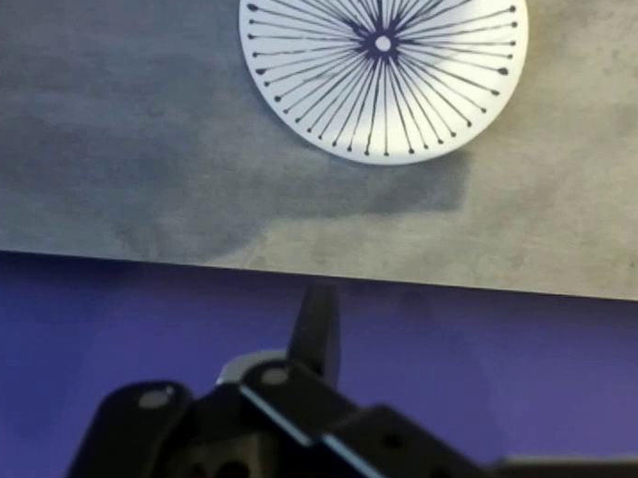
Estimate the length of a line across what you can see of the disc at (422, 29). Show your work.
True size ≈ 10.4 cm
Opposite edges: (239, 29), (528, 29)
Apparent size = 528 - 239 = 289 px
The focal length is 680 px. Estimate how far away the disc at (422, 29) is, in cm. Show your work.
Distance = focal length * true size / apparent size = 680 * 10.4 / 289 = 24.5 cm
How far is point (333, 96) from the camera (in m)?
0.26
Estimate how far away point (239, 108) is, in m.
0.28
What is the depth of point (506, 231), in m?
0.30
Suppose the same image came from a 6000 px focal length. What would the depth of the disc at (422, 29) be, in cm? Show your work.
Distance = focal length * true size / apparent size = 6000 * 10.4 / 289 = 215.9 cm
